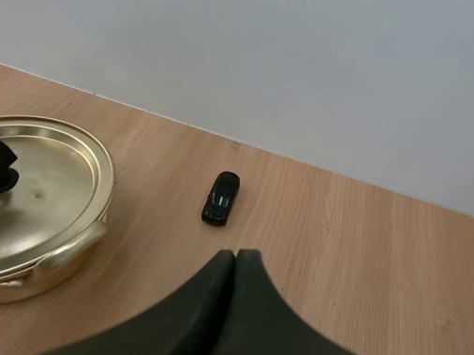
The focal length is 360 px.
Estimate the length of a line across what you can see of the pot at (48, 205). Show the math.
Real size ≈ 15.6 cm
Edges: (45, 118), (45, 289)
Size in pixels = 289 - 118 = 171 px
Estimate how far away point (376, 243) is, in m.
0.41
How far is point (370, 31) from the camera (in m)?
0.35
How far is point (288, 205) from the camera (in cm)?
42.5
